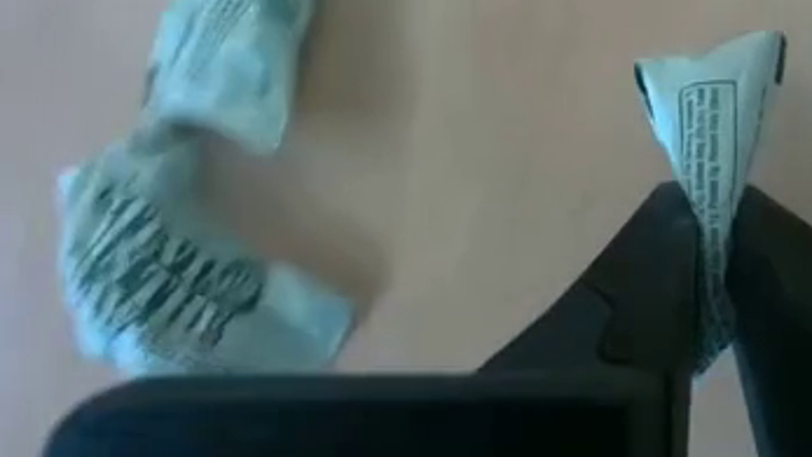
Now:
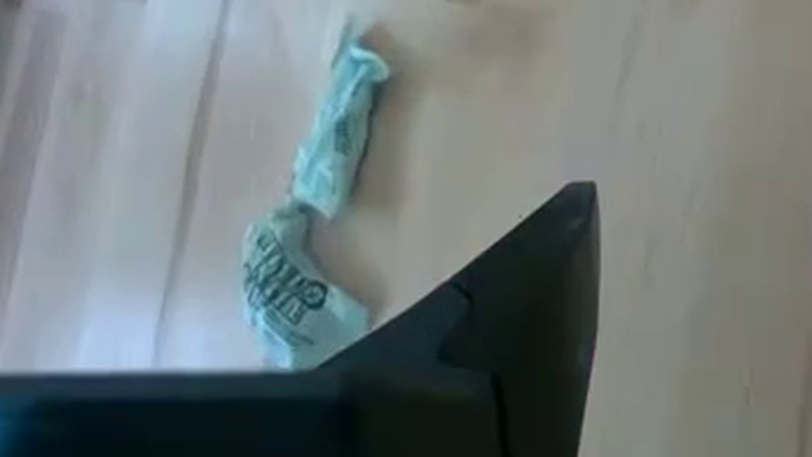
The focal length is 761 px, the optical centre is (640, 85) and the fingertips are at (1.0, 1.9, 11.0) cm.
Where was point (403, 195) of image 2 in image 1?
[401, 90]
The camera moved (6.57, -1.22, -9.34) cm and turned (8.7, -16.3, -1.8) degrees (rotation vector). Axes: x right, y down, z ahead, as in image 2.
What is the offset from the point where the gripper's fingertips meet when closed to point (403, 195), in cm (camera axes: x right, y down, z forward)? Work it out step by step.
Same point in image 1: (401, 90)
Lens distortion: small
Without the rotation = (401, 90) rotated by (-8.7, 16.3, 1.8) degrees = (622, 200)
Shift in x = 622 − 403 = 219 px
Pixels from centre = 622 − 640 = -18 px
Depth = (focal length × move right − pixels from centre × move ahead) / shift = (761 × 6.57 − (-18) × (-9.34)) / 219 = (4999.77 − 168.12) / 219 = 4831.65 / 219 = 22.1 cm
Right of the camera = (x − centre x) × depth / focal length = (403 − 640) × 22.1 / 761 = -6.9 cm
Down from the camera = (y − centre y) × depth / focal length = (195 − 85) × 22.1 / 761 = 3.2 cm
Offset = (right, down, depth) − fingertips = (-6.9, 3.2, 22.1) − (1.0, 1.9, 11.0) = (-7.9, 1.3, 11.1) cm
Is that point where the fingertips would close? no
